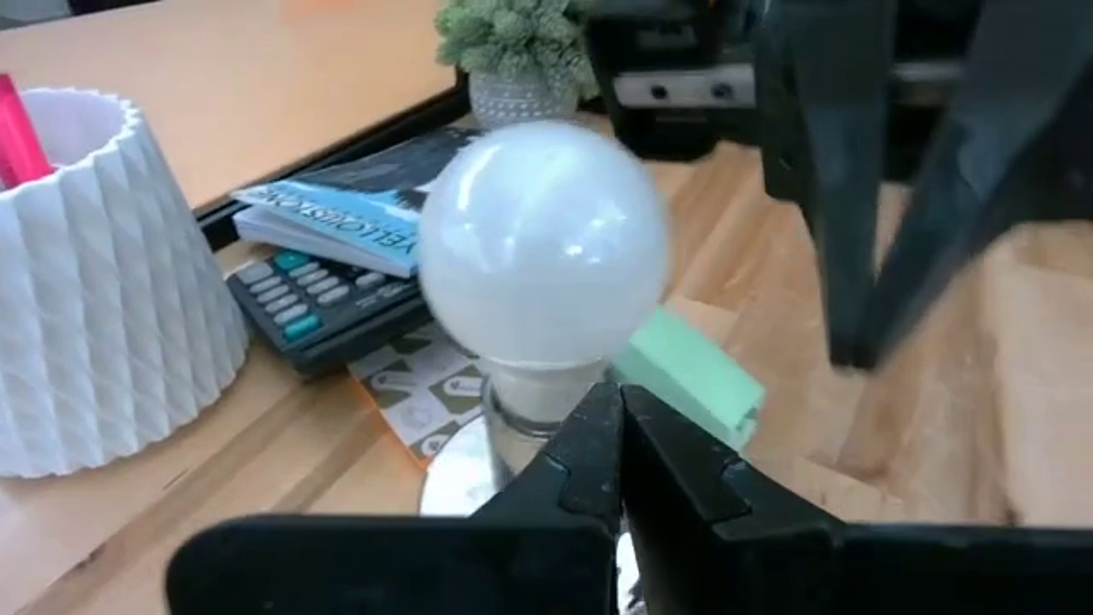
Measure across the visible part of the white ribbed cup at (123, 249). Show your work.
Physical size ≈ 14.4 cm
Edge pixels: (123, 99), (123, 455)
Size in the image = 455 - 99 = 356 px
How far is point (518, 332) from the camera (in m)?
0.114
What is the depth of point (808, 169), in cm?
12.2
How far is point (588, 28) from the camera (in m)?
0.165
